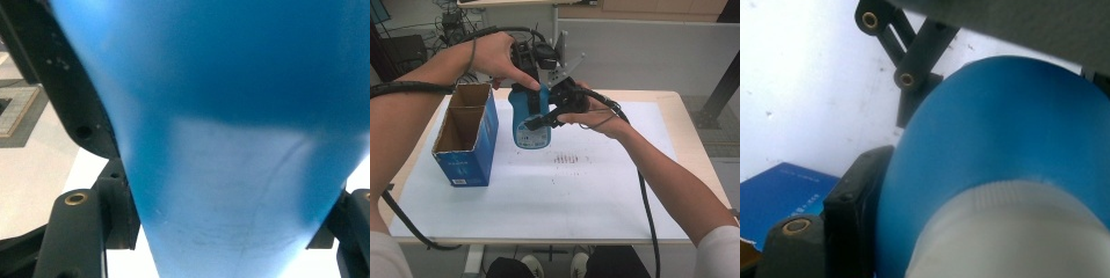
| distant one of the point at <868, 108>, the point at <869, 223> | The point at <868, 108>. |
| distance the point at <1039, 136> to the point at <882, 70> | 12.2in. |
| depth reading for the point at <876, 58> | 13.7in. |
